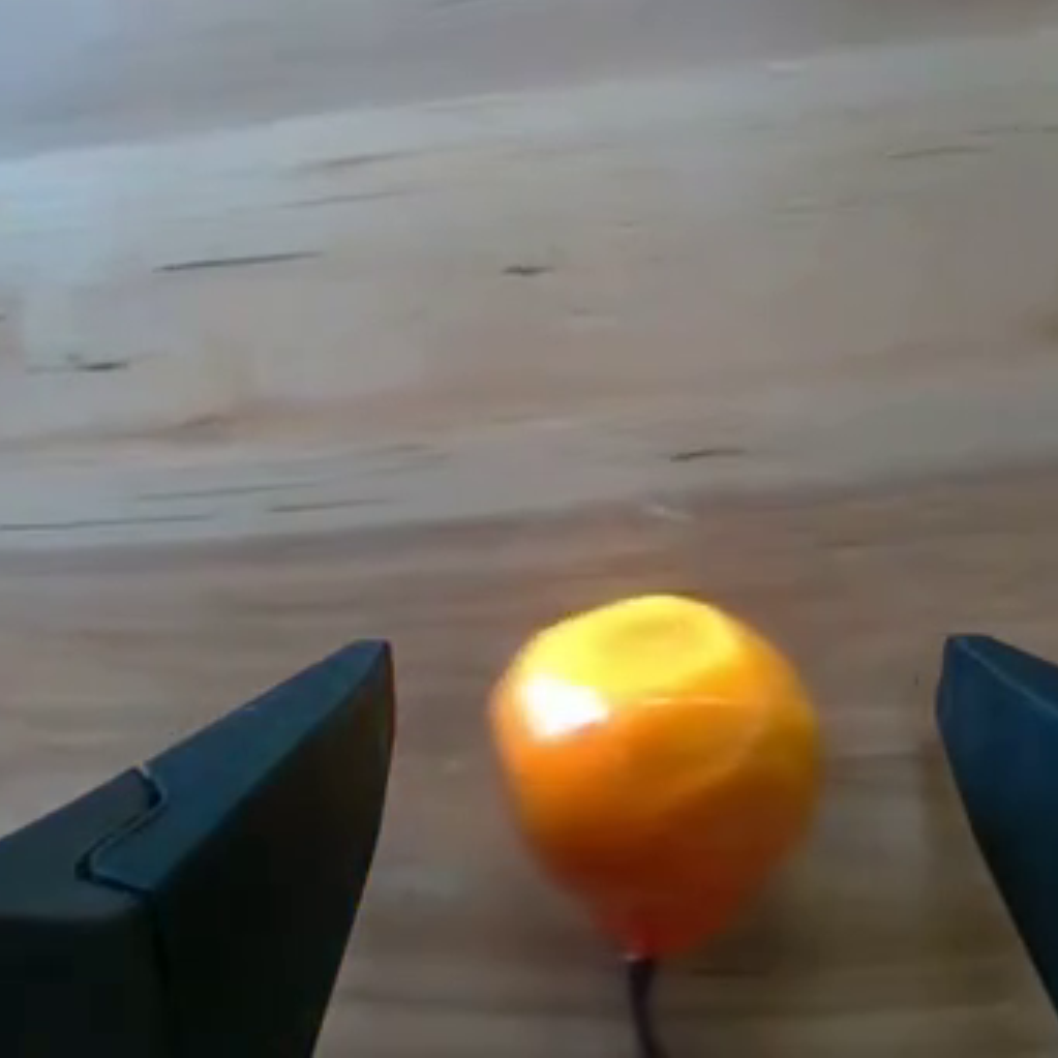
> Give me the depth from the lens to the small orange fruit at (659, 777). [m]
0.091m
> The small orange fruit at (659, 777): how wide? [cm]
3.0cm
